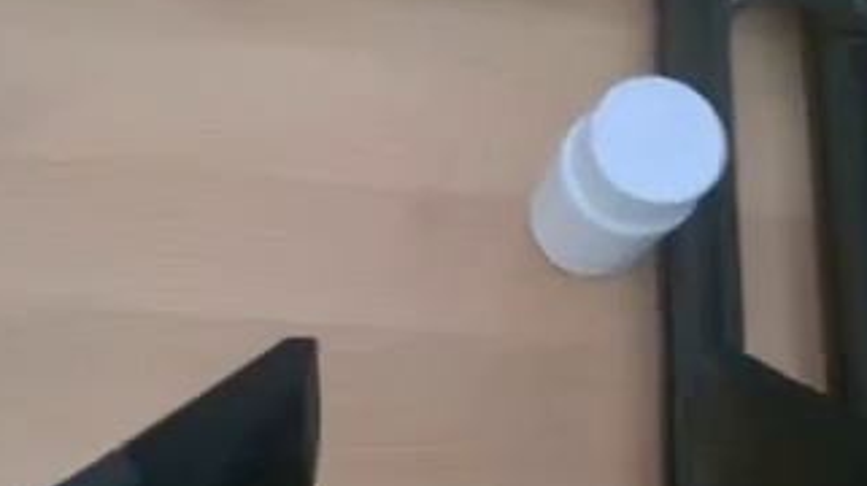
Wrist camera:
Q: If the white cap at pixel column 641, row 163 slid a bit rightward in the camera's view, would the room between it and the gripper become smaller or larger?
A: Larger
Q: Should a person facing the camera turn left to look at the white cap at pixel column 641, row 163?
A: Yes
